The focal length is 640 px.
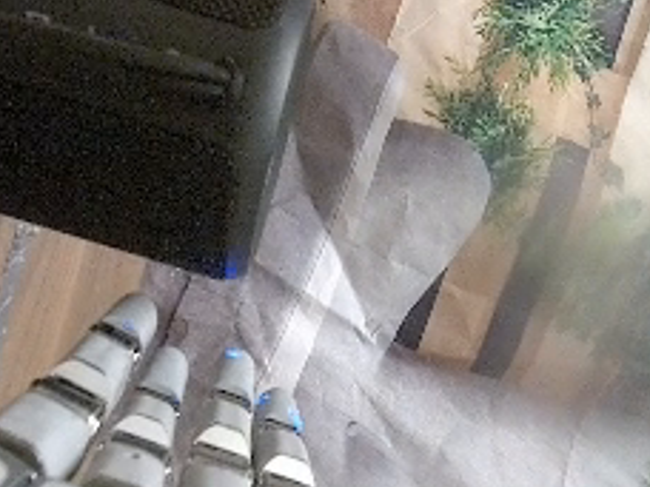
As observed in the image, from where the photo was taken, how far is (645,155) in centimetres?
57.9

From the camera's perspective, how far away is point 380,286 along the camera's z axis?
0.57m

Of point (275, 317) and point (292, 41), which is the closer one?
point (292, 41)

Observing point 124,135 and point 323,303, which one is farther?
point 323,303

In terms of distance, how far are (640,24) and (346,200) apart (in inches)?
11.13

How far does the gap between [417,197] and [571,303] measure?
0.496 ft

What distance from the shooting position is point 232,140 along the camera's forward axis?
6.11 inches

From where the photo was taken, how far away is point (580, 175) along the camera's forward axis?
0.56 meters

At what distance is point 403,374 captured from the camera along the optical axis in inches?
21.72

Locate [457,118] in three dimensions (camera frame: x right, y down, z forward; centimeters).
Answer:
(10.6, -8.9, 56.0)

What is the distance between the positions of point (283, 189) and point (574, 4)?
28.3 cm

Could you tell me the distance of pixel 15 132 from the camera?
158mm

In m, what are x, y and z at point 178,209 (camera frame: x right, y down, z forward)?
(-0.039, -0.007, 0.167)

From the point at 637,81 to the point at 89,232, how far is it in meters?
0.54

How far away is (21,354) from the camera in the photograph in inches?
11.58

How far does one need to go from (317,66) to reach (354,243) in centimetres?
13.9

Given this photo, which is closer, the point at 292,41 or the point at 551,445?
the point at 292,41

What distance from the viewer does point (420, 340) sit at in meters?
0.56

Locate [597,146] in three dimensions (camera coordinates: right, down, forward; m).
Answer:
(0.223, -0.068, 0.574)

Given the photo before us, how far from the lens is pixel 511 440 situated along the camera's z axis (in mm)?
553

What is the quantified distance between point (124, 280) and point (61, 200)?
0.31 m
